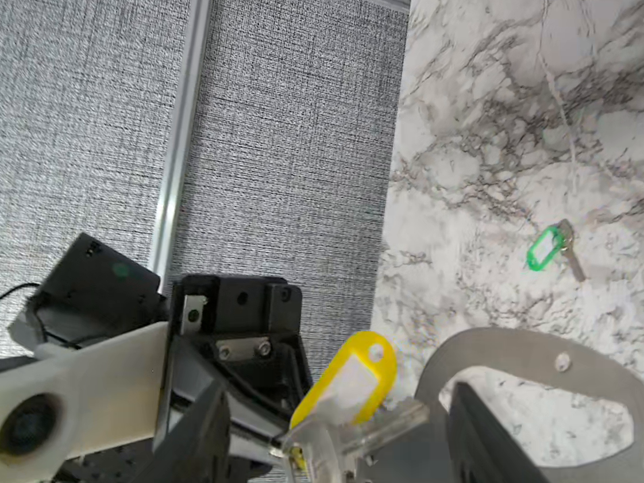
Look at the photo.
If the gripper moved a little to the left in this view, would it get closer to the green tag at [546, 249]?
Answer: no
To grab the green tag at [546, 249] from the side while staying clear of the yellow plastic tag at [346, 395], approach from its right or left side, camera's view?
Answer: right
